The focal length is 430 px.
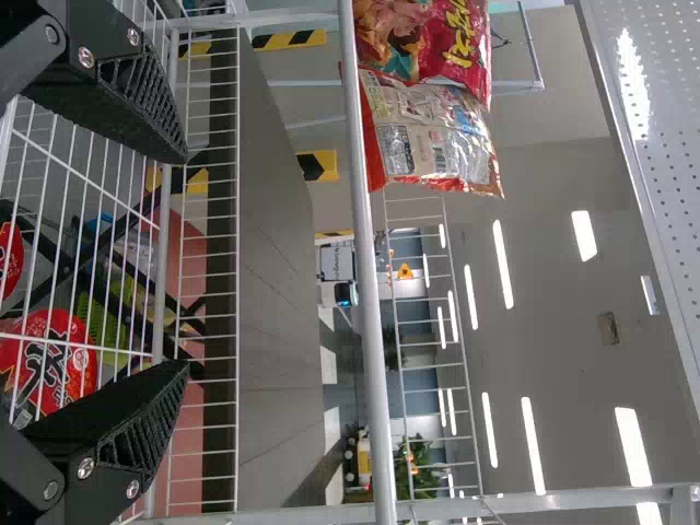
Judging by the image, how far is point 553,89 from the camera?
5.662ft

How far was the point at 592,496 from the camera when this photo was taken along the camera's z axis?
1.484 feet

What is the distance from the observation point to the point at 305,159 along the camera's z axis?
177.1 centimetres

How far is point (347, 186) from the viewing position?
6.209ft

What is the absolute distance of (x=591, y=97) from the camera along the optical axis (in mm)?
1698

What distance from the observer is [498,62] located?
5.835ft

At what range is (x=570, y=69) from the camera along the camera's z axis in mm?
1743
